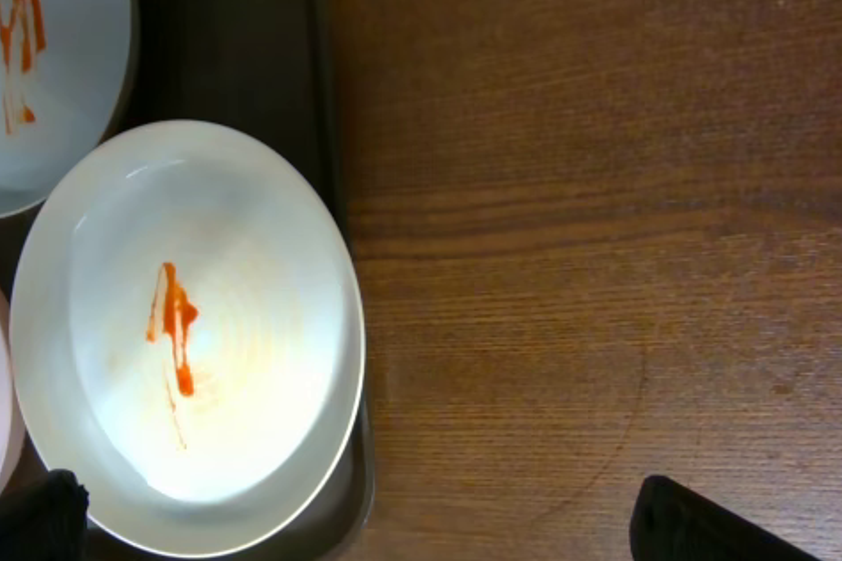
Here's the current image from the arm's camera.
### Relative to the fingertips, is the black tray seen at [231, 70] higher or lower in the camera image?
The black tray seen at [231, 70] is higher in the camera image.

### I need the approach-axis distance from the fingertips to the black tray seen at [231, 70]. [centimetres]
That'd be 22.2 centimetres.

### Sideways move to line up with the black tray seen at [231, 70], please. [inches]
I'd say 2.4 inches to the left.

